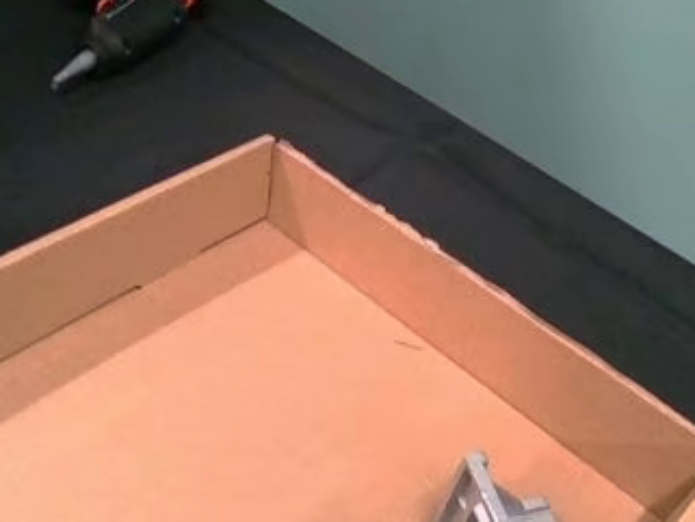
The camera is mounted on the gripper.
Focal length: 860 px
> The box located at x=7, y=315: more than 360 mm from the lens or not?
No
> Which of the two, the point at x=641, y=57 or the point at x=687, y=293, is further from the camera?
Probably the point at x=641, y=57.
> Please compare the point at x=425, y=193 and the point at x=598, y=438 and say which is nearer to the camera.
The point at x=598, y=438.
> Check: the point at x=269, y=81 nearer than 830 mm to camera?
Yes
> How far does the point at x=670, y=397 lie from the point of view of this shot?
It's about 323 mm away.
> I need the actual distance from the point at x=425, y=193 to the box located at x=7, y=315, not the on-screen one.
It's about 193 mm.
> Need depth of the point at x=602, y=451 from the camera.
The camera is 286 mm from the point at x=602, y=451.
